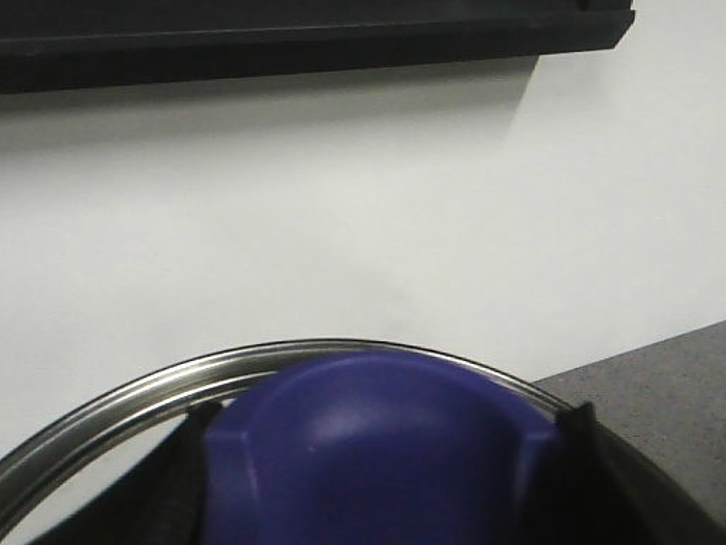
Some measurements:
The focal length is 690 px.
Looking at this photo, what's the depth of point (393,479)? about 11.3 centimetres
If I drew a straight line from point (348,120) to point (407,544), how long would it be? about 34.0 centimetres
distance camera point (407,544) about 11.0 centimetres
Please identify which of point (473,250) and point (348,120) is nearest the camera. point (348,120)
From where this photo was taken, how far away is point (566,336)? about 60.4 centimetres
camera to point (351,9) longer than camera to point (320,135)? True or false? false
